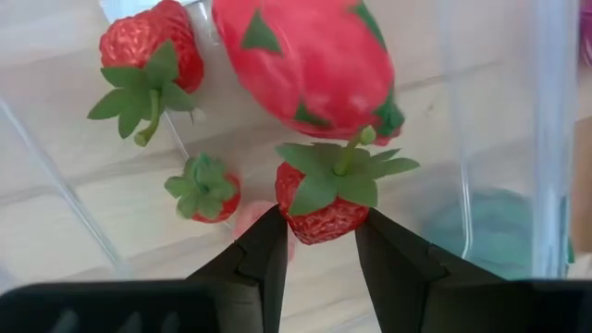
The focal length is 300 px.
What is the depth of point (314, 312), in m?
0.182
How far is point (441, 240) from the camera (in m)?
0.181
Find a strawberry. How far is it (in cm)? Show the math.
Position in the image: (206, 188)
Opposite edges: (184, 171), (229, 216)
Span in the image = √((229 - 184)² + (216 - 171)²) = 64 px
Actual span ≈ 2.7 cm
Distance = focal length × actual span / span in the image = 300 × 2.7 / 64 = 12.7 cm
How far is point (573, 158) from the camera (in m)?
0.181
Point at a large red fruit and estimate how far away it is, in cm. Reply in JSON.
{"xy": [305, 44], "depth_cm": 8.7}
